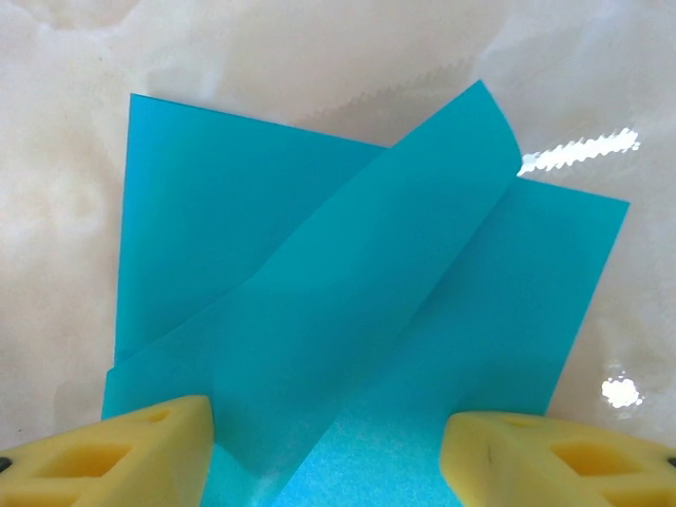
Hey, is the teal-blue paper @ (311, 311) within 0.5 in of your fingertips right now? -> No.
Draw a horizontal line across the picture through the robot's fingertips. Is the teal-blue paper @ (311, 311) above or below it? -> Above.
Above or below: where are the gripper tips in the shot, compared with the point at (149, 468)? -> Above.
